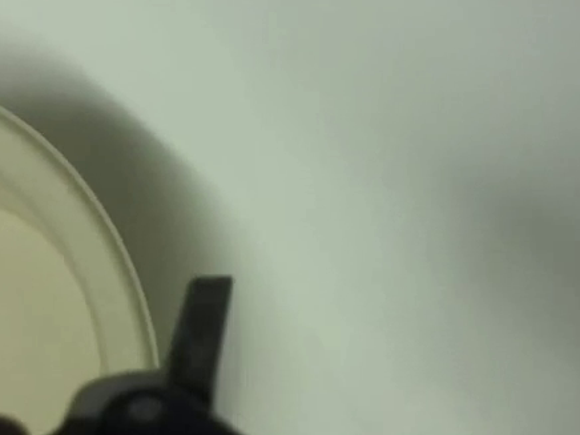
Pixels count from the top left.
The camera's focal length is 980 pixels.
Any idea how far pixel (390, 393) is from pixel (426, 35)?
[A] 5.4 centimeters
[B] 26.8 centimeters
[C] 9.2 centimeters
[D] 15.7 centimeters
C
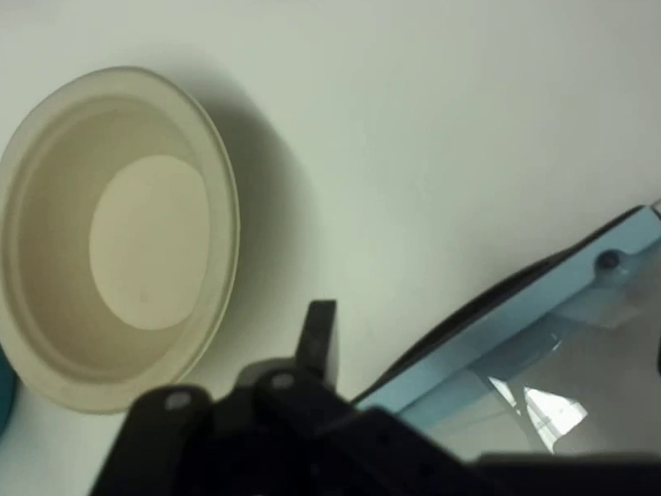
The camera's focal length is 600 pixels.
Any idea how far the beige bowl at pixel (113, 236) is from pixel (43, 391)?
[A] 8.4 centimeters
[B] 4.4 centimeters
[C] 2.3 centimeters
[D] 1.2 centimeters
A
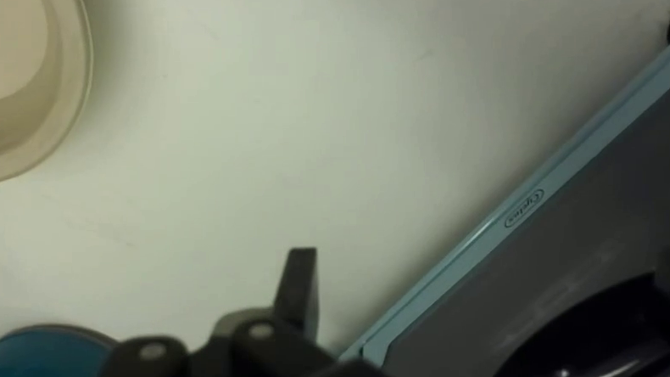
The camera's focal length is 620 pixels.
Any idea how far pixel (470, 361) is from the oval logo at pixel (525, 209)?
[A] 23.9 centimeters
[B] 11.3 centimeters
B
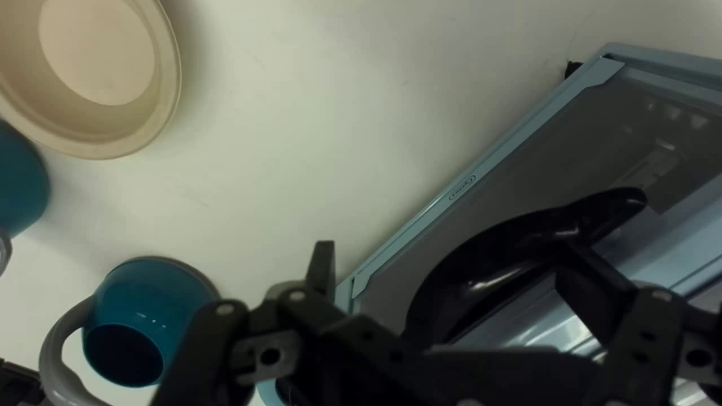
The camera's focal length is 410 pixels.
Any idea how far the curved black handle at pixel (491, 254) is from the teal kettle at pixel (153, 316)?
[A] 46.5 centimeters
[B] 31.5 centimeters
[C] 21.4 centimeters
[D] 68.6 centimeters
B
